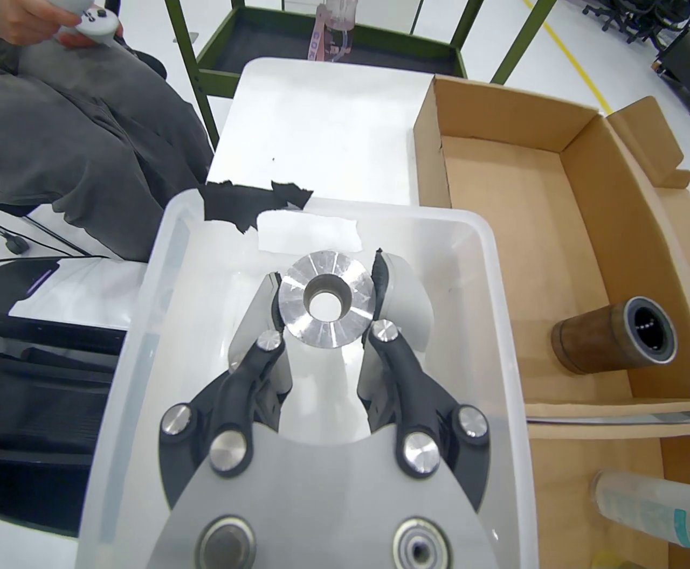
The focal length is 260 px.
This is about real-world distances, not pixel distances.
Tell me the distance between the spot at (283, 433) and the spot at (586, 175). Around 43.0 centimetres, point to point.
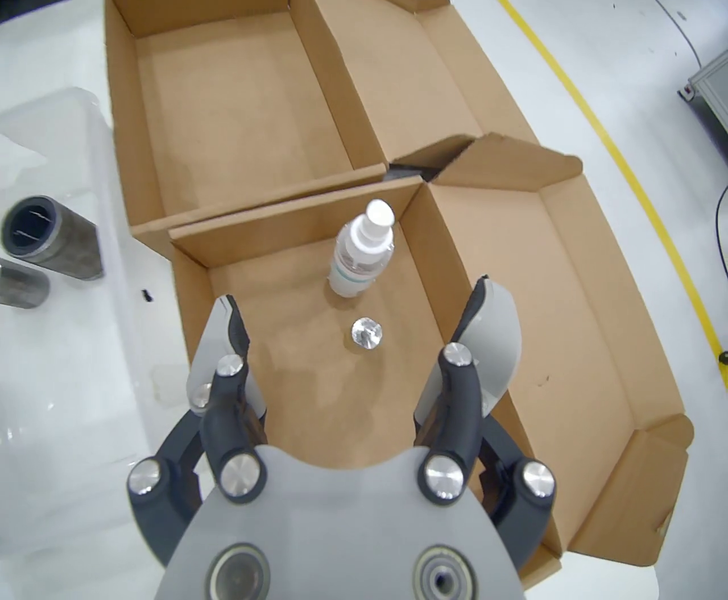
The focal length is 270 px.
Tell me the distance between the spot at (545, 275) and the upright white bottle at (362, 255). Around 23.0 centimetres, point to point.
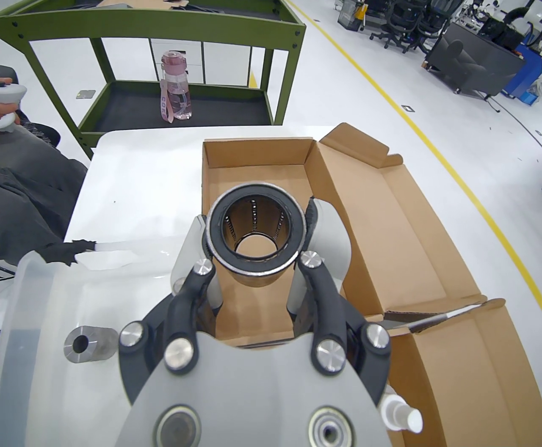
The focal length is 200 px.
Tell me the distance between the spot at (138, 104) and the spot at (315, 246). Around 98.1 centimetres, point to point.
